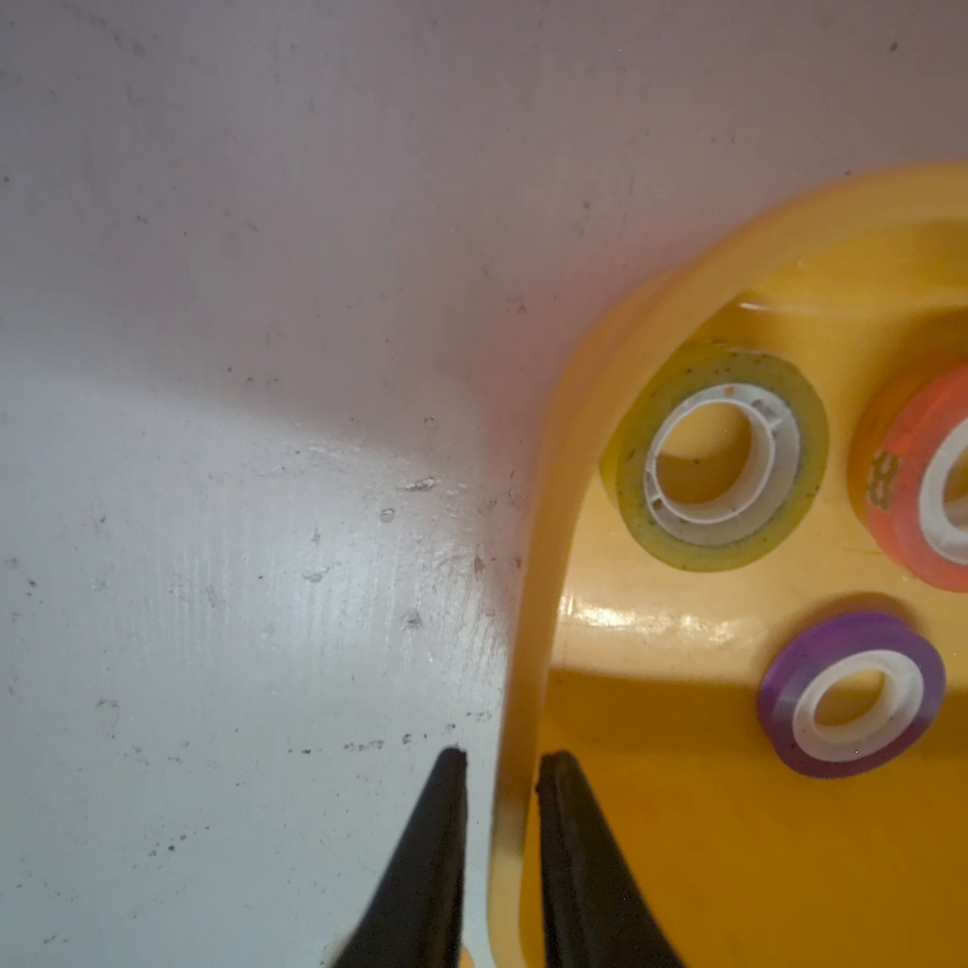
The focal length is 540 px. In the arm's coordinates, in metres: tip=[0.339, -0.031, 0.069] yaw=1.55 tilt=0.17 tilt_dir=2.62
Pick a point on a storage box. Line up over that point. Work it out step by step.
Storage box: at (512, 836)
Going straight down, the gripper lands at: (498, 784)
Gap right in the image ≈ 0.002 m
Gap up in the image ≈ 0.002 m
Image right, in the arm's axes = (cos(yaw), sin(yaw)) = (cos(1.55), sin(1.55)) = (0.021, 1.000)
Image up, in the arm's axes = (-sin(yaw), cos(yaw)) = (-1.000, 0.021)
Move = gap right · image right + gap up · image up = 0.002 · (0.021, 1.000) + 0.002 · (-1.000, 0.021) = (-0.002, 0.002) m
New position = tip + move = (0.339, -0.031) + (-0.002, 0.002) = (0.337, -0.029) m
Length of the move = √((-0.002)² + 0.002²) = 0.003 m
Lined up to begin with (within 0.02 m)? 0.003 < 0.02, so yes
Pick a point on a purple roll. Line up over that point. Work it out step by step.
Purple roll: at (782, 695)
Going straight down, the gripper lands at: (498, 784)
Gap right in the image ≈ 0.090 m
Gap up in the image ≈ -0.030 m (measured in the arm's xy plane; from this camera angle, the point appears above the landing spot)
Image right, in the arm's axes = (cos(yaw), sin(yaw)) = (cos(1.55), sin(1.55)) = (0.021, 1.000)
Image up, in the arm's axes = (-sin(yaw), cos(yaw)) = (-1.000, 0.021)
Move = gap right · image right + gap up · image up = 0.090 · (0.021, 1.000) + (-0.030) · (-1.000, 0.021) = (0.032, 0.089) m
New position = tip + move = (0.339, -0.031) + (0.032, 0.089) = (0.371, 0.058) m
Length of the move = √(0.032² + 0.089²) = 0.095 m
Lined up to begin with (within 0.02 m)? 0.095 ≥ 0.02, so no
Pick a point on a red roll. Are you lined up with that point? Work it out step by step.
Red roll: at (899, 502)
Going straight down, the gripper lands at: (498, 784)
Gap right in the image ≈ 0.101 m
Gap up in the image ≈ 0.031 m
Image right, in the arm's axes = (cos(yaw), sin(yaw)) = (cos(1.55), sin(1.55)) = (0.021, 1.000)
Image up, in the arm's axes = (-sin(yaw), cos(yaw)) = (-1.000, 0.021)
Move = gap right · image right + gap up · image up = 0.101 · (0.021, 1.000) + 0.031 · (-1.000, 0.021) = (-0.029, 0.102) m
New position = tip + move = (0.339, -0.031) + (-0.029, 0.102) = (0.310, 0.071) m
Length of the move = √((-0.029)² + 0.102²) = 0.106 m
Lined up (within 0.02 m)? 0.106 ≥ 0.02, so no
